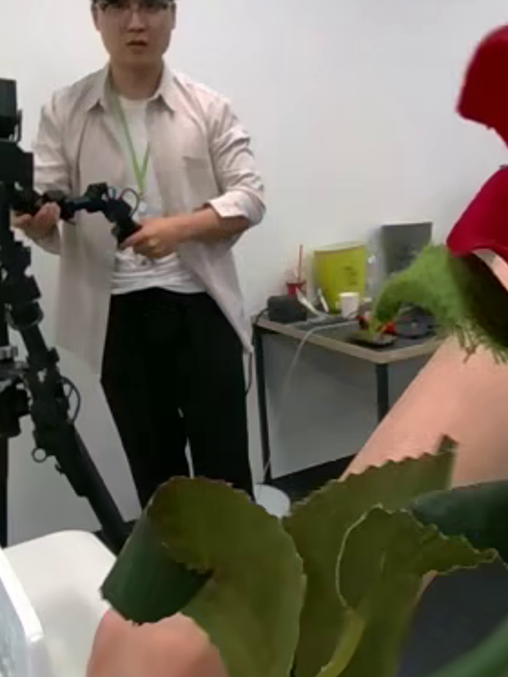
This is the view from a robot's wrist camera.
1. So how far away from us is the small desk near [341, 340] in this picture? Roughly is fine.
The small desk near [341, 340] appears at a camera distance of 2.2 m.
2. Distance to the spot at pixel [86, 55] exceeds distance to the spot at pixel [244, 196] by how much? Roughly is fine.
Along the viewing axis, the spot at pixel [86, 55] lies beyond the spot at pixel [244, 196] by 0.5 m.
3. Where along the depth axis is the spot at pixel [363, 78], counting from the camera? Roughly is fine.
The camera sees the spot at pixel [363, 78] at a depth of 2.6 m.
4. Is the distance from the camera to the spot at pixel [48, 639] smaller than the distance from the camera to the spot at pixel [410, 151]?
yes
